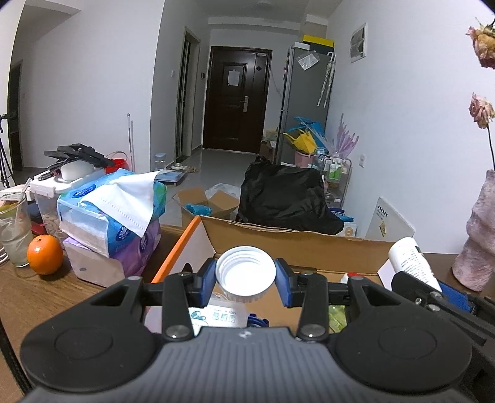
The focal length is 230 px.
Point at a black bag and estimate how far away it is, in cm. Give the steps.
Pixel: (288, 198)
Opposite edges: (240, 188), (326, 202)
Apparent span = sqrt((326 - 240)^2 + (202 - 188)^2) = 87 px
Real span: about 49.7 cm
Depth = focal length * real span / apparent span = 230 * 49.7 / 87 = 131.4 cm
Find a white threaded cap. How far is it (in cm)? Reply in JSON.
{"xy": [245, 274], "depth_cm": 13.7}
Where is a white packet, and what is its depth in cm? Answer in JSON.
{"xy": [217, 316], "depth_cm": 18.2}
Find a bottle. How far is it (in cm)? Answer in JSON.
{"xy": [411, 260], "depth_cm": 13.9}
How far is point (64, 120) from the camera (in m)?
2.18
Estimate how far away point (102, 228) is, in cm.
21.7
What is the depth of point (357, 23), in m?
1.46
